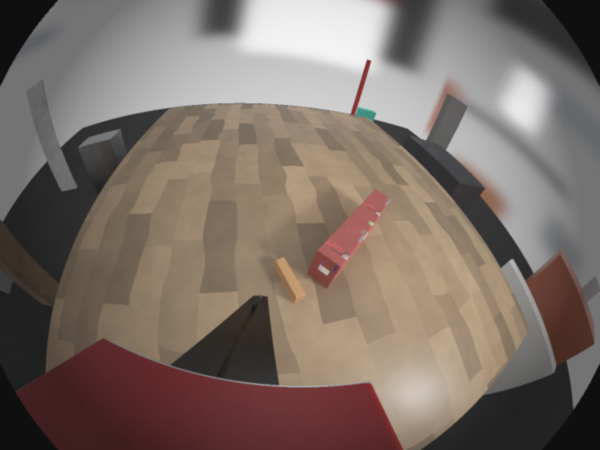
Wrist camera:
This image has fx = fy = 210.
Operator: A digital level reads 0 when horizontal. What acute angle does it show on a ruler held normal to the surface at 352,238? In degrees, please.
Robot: 90 degrees
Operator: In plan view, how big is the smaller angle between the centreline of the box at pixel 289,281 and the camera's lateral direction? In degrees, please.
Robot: 61 degrees
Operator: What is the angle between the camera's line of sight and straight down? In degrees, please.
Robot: 43 degrees
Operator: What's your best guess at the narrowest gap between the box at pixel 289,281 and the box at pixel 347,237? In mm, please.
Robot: 28 millimetres
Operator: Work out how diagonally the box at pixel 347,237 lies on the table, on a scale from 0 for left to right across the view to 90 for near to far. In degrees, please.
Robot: 51 degrees
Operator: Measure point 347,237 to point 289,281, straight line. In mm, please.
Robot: 106 millimetres
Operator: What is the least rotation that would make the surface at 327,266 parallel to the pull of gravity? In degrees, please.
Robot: 0 degrees
